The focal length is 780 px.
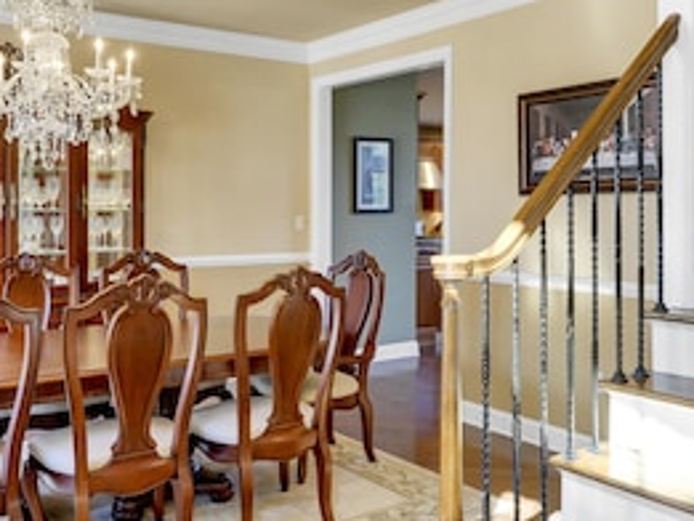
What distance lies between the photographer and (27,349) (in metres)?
2.43

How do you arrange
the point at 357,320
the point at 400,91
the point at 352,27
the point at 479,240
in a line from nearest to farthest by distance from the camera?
the point at 357,320, the point at 479,240, the point at 352,27, the point at 400,91

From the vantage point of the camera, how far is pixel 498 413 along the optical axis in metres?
4.59

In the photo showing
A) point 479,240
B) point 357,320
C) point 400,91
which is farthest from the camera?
point 400,91

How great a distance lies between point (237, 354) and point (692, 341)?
1.55 meters

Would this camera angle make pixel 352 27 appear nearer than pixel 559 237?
No

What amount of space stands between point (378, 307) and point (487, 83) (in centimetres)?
164

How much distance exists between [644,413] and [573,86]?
2.32m

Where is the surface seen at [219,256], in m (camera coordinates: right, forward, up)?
(-0.95, 5.97, 0.04)

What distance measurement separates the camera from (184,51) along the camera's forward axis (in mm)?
5735

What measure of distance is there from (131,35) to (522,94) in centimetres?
280

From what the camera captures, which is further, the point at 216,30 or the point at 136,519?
the point at 216,30

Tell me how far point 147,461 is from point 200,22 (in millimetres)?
3710

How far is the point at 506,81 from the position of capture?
4500 mm

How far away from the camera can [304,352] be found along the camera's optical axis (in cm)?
303

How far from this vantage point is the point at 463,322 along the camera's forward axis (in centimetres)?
478

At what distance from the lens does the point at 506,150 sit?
4.53 m

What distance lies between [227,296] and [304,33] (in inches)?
81.6

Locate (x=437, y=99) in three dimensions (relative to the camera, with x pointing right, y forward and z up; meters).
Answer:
(1.01, 8.51, 1.77)

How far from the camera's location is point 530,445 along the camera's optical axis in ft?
13.4

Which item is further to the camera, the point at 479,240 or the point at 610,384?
the point at 479,240

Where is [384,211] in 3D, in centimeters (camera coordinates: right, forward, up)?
(34, 682, 44)

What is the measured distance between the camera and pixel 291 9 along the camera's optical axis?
205 inches
